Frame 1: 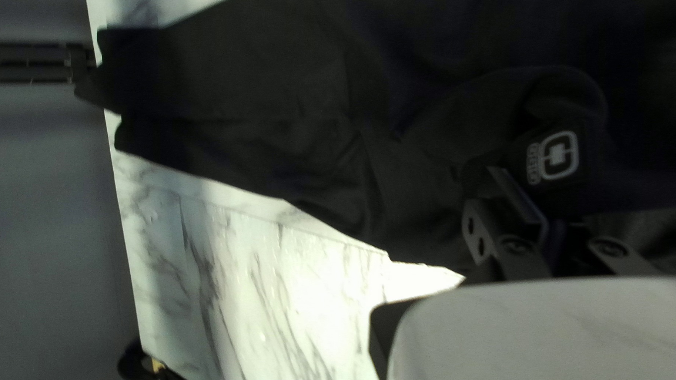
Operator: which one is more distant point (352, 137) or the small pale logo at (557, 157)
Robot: point (352, 137)
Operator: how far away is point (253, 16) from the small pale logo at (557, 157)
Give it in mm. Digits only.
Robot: 314
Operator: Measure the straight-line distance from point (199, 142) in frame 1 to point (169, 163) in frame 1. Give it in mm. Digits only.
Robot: 70
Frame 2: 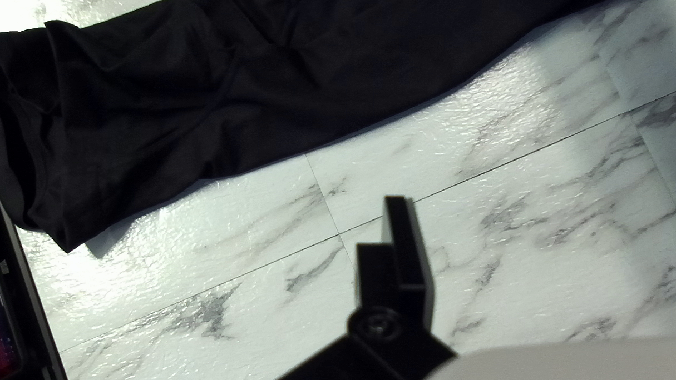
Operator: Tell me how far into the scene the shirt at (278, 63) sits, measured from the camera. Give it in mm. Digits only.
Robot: 576
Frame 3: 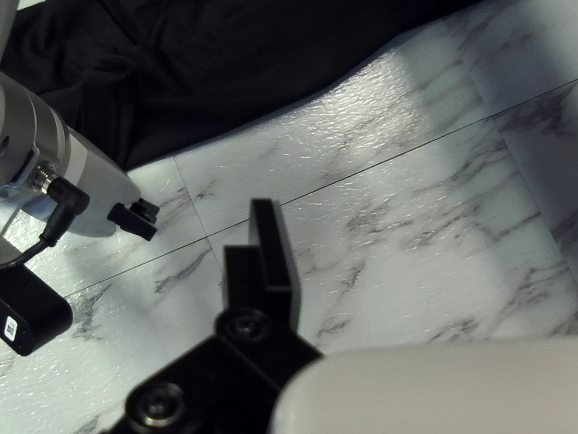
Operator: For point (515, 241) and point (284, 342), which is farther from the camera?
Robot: point (515, 241)
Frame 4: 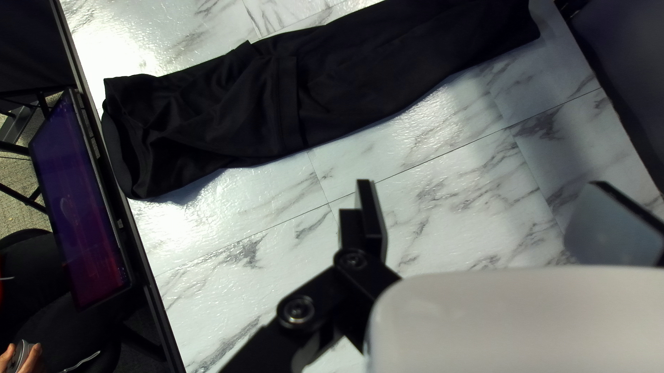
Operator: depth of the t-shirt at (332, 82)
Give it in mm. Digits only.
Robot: 590
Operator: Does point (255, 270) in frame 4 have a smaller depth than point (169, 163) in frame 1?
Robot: nope
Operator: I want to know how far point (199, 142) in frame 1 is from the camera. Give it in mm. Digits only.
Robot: 447
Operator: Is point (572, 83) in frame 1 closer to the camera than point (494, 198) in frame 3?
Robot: yep
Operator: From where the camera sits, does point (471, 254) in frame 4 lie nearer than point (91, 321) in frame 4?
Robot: yep
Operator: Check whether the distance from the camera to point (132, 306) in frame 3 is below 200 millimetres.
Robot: nope
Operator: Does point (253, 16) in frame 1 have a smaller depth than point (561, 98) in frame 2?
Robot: yep
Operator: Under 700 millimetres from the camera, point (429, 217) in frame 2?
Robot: yep
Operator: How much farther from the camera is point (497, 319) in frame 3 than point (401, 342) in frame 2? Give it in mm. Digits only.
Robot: 487
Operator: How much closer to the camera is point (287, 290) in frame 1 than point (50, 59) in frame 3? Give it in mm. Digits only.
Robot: 127
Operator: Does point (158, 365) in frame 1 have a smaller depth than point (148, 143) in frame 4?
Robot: nope
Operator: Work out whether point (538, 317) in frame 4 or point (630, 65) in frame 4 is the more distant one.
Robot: point (630, 65) in frame 4
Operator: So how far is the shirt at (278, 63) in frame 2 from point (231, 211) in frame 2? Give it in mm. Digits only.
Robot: 153
